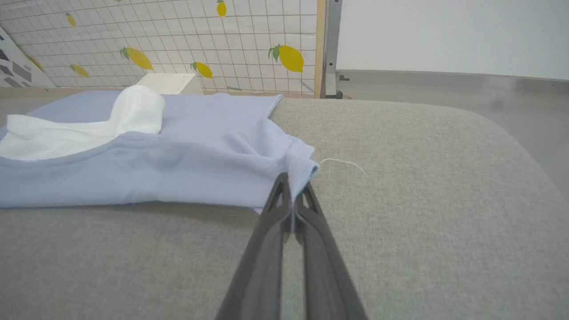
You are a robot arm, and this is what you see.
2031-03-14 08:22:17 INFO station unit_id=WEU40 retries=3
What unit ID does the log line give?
WEU40

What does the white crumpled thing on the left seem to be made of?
Cloth

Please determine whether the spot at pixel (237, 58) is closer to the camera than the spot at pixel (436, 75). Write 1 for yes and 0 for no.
1

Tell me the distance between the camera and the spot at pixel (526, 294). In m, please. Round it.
about 0.15 metres

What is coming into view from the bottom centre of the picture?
Dark gripper jaws

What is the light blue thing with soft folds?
It is a piece of fabric, possibly a garment.

